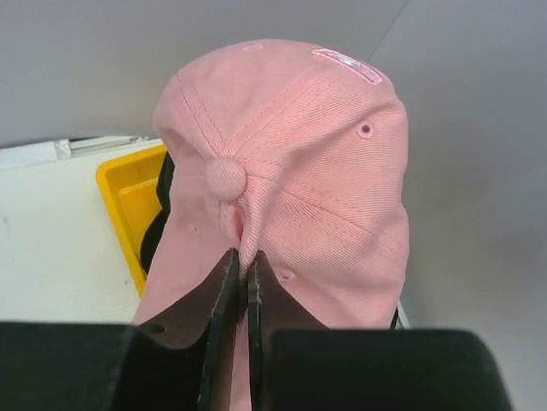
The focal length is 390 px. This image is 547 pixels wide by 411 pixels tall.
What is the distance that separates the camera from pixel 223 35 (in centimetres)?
43.4

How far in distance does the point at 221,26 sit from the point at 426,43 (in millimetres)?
238

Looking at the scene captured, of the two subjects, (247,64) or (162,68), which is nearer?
(247,64)

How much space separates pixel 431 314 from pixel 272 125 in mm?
484

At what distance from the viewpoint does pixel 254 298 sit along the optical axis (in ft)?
0.309

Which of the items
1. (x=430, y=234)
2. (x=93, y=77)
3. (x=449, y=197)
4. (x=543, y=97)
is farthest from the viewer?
(x=430, y=234)

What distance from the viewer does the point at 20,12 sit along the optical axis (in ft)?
1.076

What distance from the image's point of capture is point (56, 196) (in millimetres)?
480

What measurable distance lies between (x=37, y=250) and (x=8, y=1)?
0.272 m

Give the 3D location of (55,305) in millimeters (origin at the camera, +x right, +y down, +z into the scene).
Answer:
(-257, 118, 438)

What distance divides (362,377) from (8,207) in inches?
21.58

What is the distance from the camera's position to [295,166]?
141 mm

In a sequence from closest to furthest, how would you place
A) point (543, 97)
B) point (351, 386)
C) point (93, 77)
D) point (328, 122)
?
point (351, 386)
point (328, 122)
point (543, 97)
point (93, 77)

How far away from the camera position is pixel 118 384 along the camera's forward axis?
0.030 meters

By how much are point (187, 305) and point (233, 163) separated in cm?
5.7

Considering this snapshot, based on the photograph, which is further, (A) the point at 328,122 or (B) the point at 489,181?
(B) the point at 489,181

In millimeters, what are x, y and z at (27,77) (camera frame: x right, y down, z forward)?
(-260, -135, 398)

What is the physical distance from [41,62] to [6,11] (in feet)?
0.215

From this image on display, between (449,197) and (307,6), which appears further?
(449,197)

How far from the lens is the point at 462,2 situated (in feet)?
1.320

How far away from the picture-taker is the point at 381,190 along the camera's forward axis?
0.149 metres

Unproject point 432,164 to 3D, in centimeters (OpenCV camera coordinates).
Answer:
(19.7, -5.1, 48.2)

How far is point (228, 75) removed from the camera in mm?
151
